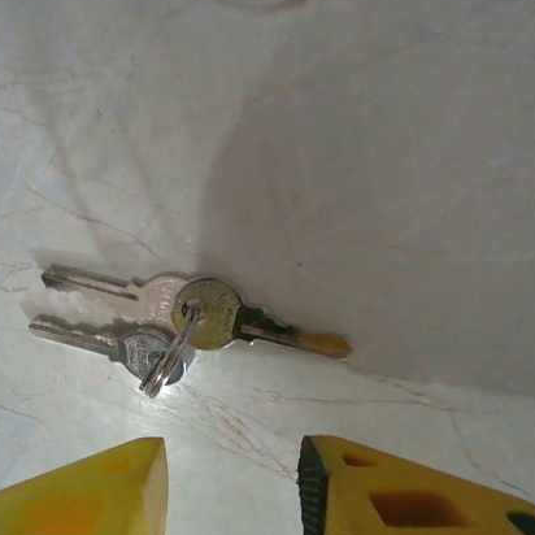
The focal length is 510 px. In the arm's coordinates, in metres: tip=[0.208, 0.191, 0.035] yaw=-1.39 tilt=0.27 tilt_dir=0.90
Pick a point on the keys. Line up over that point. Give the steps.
Keys: at (166, 314)
Where the gripper would land: (254, 395)
Gap right in the image ≈ -0.020 m
Gap up in the image ≈ 0.019 m
Image right, in the arm's axes = (cos(yaw), sin(yaw)) = (cos(-1.39), sin(-1.39)) = (0.180, -0.984)
Image up, in the arm's axes = (-sin(yaw), cos(yaw)) = (0.984, 0.180)
Move = gap right × image right + gap up × image up = -0.020 × (0.180, -0.984) + 0.019 × (0.984, 0.180) = (0.015, 0.023) m
Target = tip + move = (0.208, 0.191) + (0.015, 0.023) = (0.223, 0.214) m
Length of the move = √(0.015² + 0.023²) = 0.027 m
Already lined up (within 0.02 m)? 0.027 ≥ 0.02, so no
